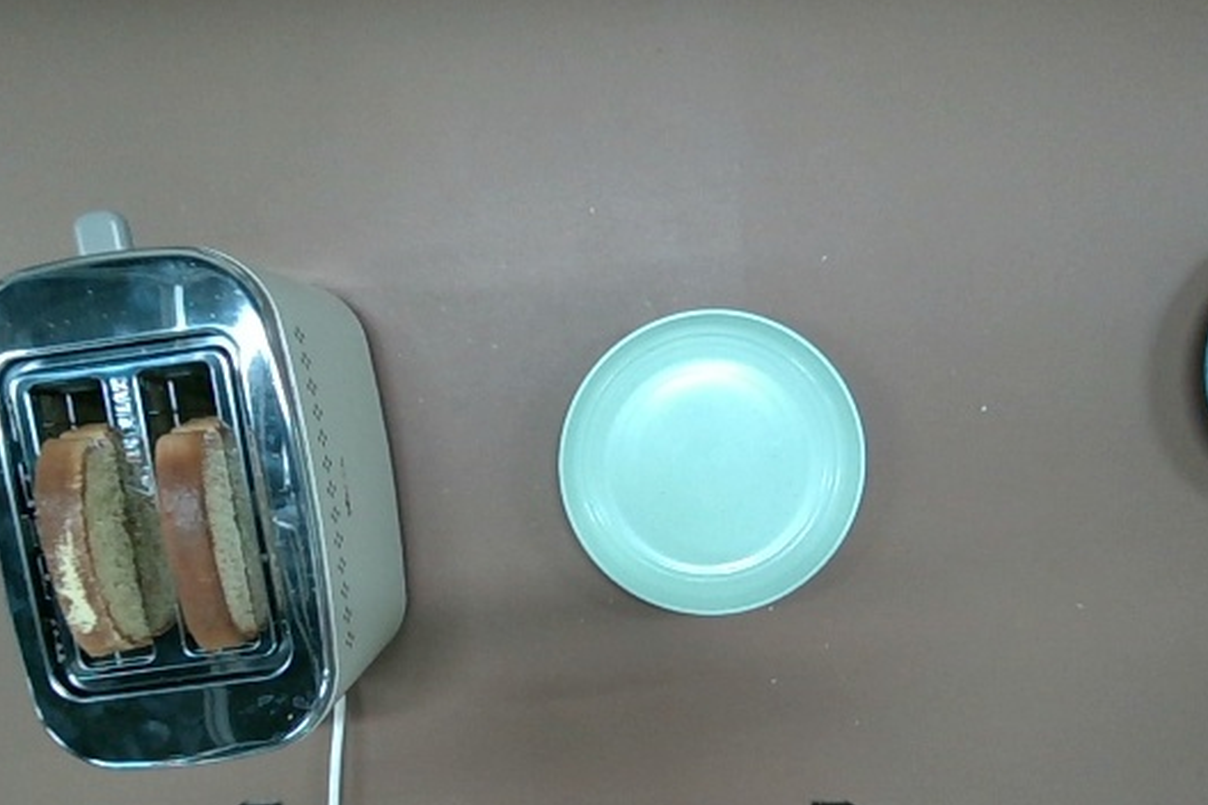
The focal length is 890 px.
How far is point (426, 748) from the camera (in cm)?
62.0
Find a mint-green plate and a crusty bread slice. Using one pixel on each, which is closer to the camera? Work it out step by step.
Mint-green plate: pixel (714, 431), depth: about 58.8 cm
Crusty bread slice: pixel (204, 508), depth: about 37.9 cm
Depths: 37.9 < 58.8
Closer to the camera: crusty bread slice
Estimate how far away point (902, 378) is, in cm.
59.3
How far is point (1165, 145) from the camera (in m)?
0.577
